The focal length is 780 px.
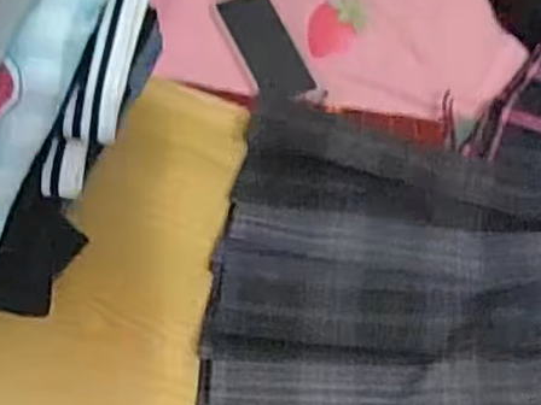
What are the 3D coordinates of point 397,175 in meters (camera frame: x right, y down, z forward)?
(0.096, -0.020, 0.581)

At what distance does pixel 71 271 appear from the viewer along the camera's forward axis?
22.69 inches

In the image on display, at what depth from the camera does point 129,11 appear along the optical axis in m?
0.512

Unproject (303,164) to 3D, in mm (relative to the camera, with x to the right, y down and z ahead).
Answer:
(26, -27, 580)

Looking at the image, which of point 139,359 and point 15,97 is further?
point 139,359

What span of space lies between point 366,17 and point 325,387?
24.35 inches

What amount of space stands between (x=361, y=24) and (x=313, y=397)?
619 millimetres

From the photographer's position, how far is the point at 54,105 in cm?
44.7

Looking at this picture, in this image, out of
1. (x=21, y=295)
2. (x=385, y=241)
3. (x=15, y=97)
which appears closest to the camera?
(x=15, y=97)

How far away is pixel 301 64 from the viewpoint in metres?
1.008

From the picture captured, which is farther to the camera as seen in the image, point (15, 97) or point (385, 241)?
point (385, 241)

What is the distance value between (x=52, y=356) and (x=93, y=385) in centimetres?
3.5

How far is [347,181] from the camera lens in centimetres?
58.1

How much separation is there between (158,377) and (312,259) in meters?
0.142

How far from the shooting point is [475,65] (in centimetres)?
98.8

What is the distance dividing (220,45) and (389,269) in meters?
0.519

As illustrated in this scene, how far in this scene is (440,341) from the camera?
1.785ft

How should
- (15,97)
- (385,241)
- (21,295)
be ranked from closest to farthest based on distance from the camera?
(15,97) → (21,295) → (385,241)

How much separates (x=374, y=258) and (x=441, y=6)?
56.2 cm

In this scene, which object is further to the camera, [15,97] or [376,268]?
[376,268]

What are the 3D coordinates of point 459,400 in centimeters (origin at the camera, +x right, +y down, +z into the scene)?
(13.1, 13.7, 52.3)

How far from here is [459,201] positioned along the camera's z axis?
575mm

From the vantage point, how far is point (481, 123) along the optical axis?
93.3 cm
